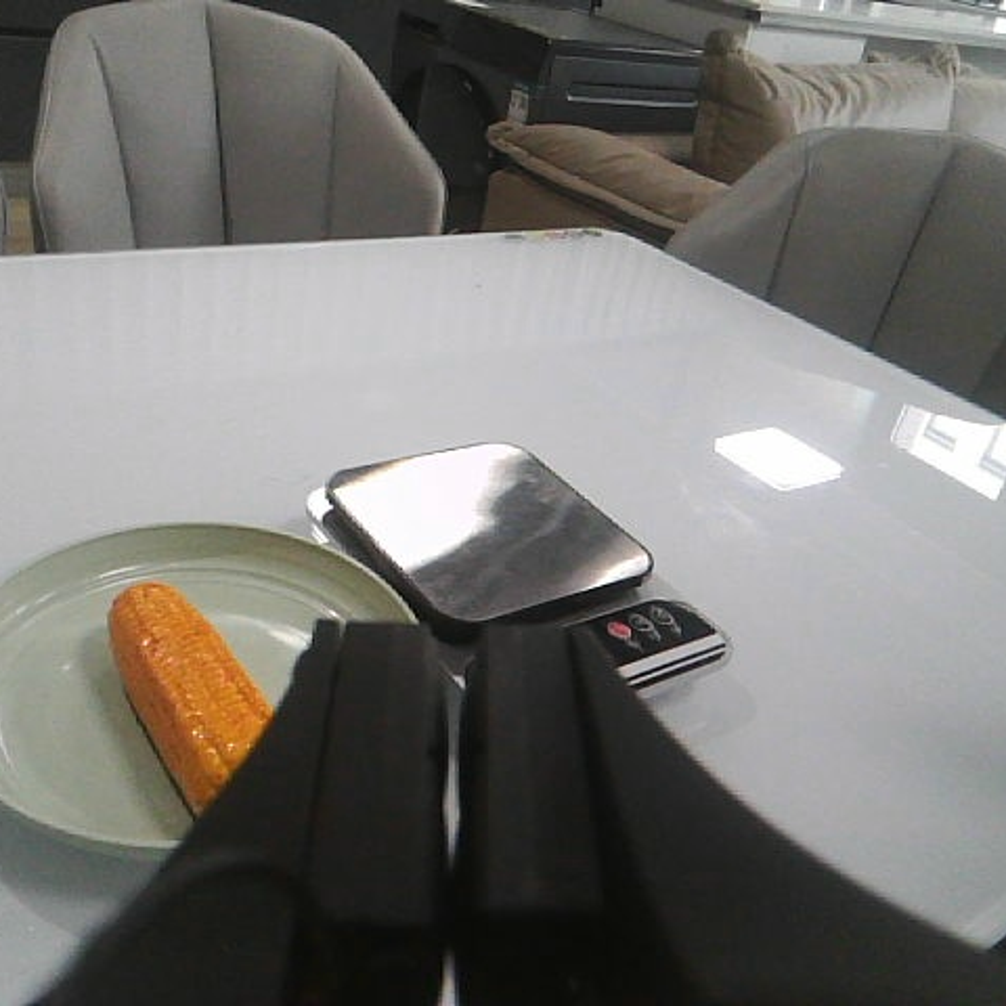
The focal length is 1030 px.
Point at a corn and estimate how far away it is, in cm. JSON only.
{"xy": [195, 701], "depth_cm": 38.4}
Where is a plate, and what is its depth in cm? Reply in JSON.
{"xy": [38, 722], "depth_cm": 41.0}
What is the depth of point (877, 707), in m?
0.52
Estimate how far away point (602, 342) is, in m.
0.89
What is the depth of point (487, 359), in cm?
82.1
